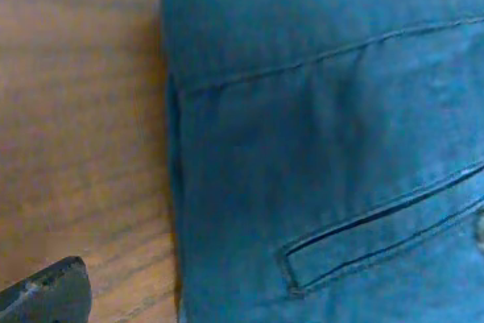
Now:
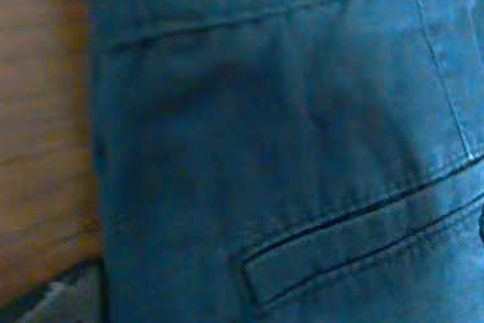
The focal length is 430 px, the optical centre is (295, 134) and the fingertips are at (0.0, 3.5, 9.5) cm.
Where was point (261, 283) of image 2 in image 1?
[300, 270]
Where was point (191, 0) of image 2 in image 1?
[248, 56]
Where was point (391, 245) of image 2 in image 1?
[401, 243]
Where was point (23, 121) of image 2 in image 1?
[119, 145]
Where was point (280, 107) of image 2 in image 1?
[313, 134]
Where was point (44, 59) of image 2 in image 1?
[133, 99]
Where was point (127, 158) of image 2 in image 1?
[198, 174]
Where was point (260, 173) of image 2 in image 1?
[298, 186]
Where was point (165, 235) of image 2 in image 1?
[229, 234]
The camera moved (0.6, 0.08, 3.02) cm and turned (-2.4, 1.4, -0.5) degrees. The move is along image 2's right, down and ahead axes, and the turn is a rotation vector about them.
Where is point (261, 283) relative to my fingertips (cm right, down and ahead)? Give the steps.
In image 1: (300, 270)
Lens distortion: small
Corrected for the turn = (300, 270) rotated by (2.4, -1.4, 0.5) degrees = (288, 250)
Parallax in y = 250 - 283 = -33 px
Pixels from centre = 250 - 134 = 116 px
Depth = (focal length × move down - pixels from centre × move ahead) / parallax = (430 × 0.08 - 116 × 3.02) / (-33) = (34.4 - 350.32) / (-33) = -315.92 / (-33) = 9.6 cm
Right of the camera = (x - centre x) × depth / focal length = (261 - 295) × 9.6 / 430 = -0.8 cm
Down from the camera = (y - centre y) × depth / focal length = (283 - 134) × 9.6 / 430 = 3.3 cm
From the fingertips = (right, down, depth) - fingertips = (-0.8, 3.3, 9.6) - (0.0, 3.5, 9.5) = (-0.8, -0.2, 0.1) cm
Would closing now pinch that exact spot? yes
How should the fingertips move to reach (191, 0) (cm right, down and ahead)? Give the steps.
In image 1: (248, 56)
Lens distortion: small
Corrected for the turn = (248, 56) rotated by (2.4, -1.4, 0.5) degrees = (238, 37)
Parallax in x = 238 - 191 = 47 px
Pixels from centre = 238 - 295 = -57 px
Depth = (focal length × move right - pixels from centre × move ahead) / parallax = (430 × 0.6 - (-57) × 3.02) / 47 = (258 - (-172.14)) / 47 = 430.14 / 47 = 9.2 cm
Right of the camera = (x - centre x) × depth / focal length = (191 - 295) × 9.2 / 430 = -2.2 cm
Down from the camera = (y - centre y) × depth / focal length = (0 - 134) × 9.2 / 430 = -2.9 cm
From the fingertips = (right, down, depth) - fingertips = (-2.2, -2.9, 9.2) - (0.0, 3.5, 9.5) = (-2.2, -6.4, -0.3) cm
Would closing now pinch that exact spot? no
